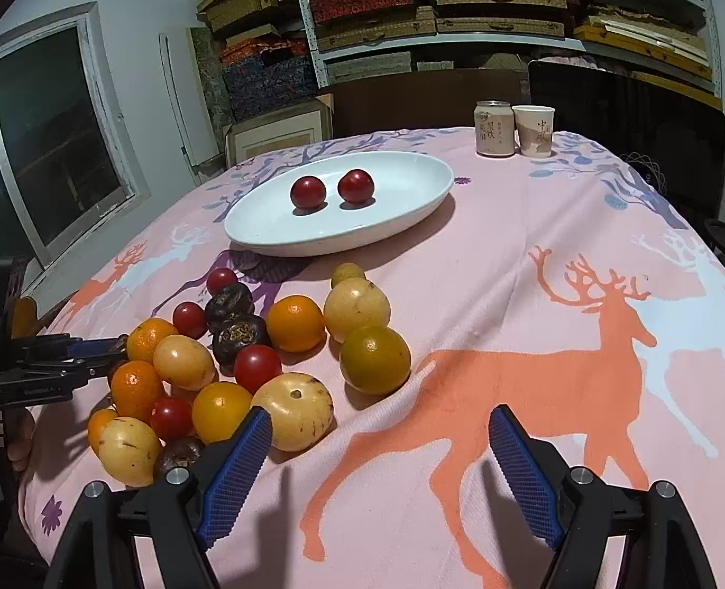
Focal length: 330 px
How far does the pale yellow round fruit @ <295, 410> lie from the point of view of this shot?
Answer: About 13.7 cm
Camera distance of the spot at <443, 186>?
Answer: About 30.8 cm
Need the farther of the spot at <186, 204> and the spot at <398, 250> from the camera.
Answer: The spot at <186, 204>
